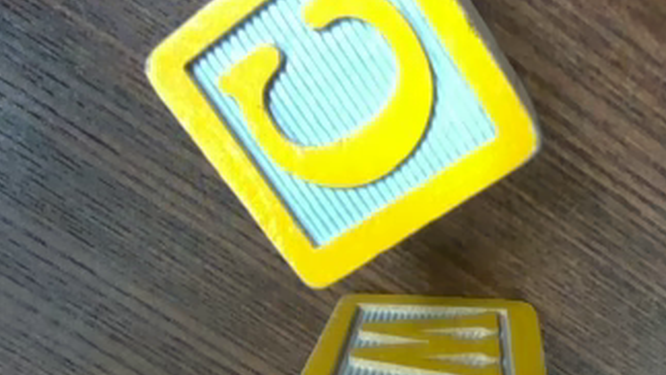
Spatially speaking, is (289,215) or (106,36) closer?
(289,215)

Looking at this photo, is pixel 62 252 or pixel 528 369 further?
pixel 62 252

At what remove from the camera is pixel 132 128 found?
0.11 metres

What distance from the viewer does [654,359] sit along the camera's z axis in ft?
0.31

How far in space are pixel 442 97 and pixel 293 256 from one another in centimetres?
2.3

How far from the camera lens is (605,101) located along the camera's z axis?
0.09 metres

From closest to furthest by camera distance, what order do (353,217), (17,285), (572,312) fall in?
1. (353,217)
2. (572,312)
3. (17,285)

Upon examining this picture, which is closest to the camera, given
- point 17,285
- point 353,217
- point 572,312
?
point 353,217

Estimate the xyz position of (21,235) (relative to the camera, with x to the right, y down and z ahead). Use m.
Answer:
(-0.050, 0.008, 0.116)

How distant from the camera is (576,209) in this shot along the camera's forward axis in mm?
92

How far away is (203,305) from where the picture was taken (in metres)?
0.11

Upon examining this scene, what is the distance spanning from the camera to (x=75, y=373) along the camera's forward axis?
0.12 metres

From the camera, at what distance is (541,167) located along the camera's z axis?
0.303ft

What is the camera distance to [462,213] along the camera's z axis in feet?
0.32

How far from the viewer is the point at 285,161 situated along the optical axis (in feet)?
0.23

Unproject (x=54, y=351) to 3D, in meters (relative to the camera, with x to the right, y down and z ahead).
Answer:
(-0.048, 0.029, 0.121)

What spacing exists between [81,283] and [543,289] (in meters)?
0.07

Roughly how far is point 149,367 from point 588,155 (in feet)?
0.26

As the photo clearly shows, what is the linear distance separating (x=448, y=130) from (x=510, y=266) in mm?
40

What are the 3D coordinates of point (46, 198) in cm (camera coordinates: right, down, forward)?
(-4.5, 0.2, 11.3)

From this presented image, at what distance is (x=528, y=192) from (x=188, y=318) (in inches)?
2.31

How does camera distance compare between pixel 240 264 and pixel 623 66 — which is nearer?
pixel 623 66

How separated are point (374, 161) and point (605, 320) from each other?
0.171 ft
